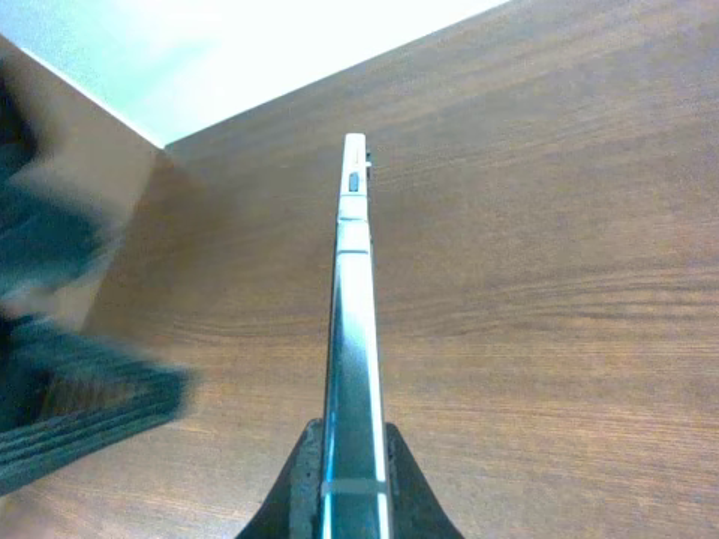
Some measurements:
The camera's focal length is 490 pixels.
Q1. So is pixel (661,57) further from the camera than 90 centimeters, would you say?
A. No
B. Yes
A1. A

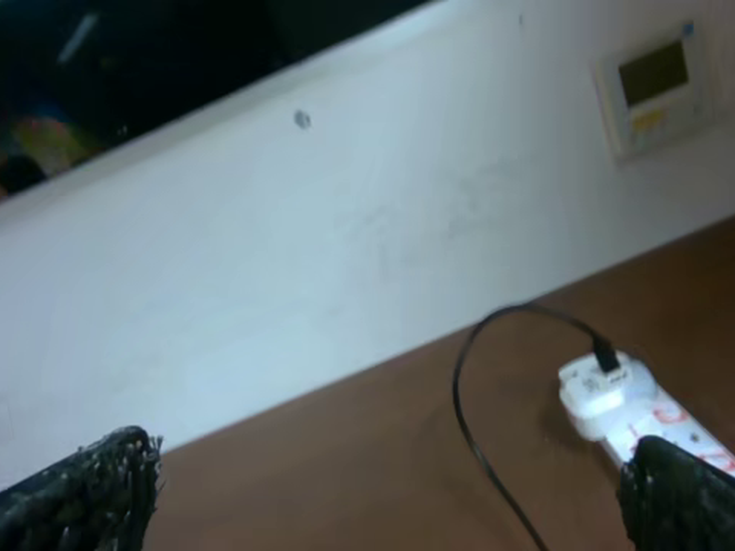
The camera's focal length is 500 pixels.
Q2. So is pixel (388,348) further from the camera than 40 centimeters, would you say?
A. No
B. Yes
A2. B

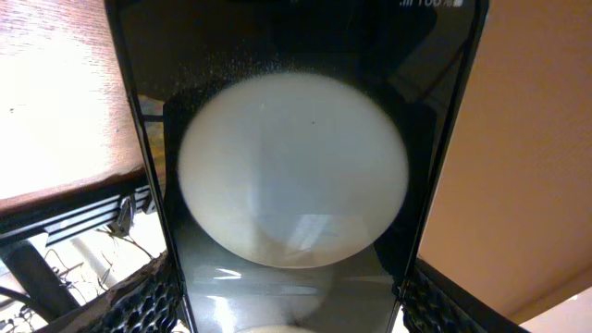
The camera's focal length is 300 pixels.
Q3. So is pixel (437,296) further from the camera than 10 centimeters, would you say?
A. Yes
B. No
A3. B

